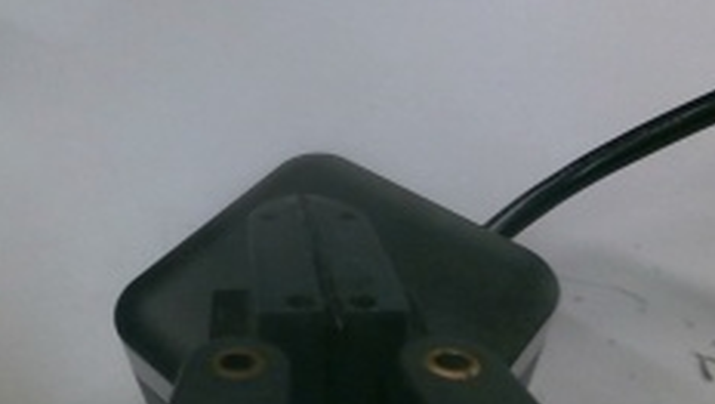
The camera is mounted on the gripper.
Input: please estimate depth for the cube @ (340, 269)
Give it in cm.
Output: 9 centimeters
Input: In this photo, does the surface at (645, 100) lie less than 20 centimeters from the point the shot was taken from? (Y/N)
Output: N
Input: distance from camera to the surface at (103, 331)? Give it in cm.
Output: 17 centimeters
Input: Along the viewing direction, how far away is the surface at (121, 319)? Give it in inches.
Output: 4 inches
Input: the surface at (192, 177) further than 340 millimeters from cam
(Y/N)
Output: N
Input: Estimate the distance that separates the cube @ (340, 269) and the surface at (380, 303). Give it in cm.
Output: 1 centimeter
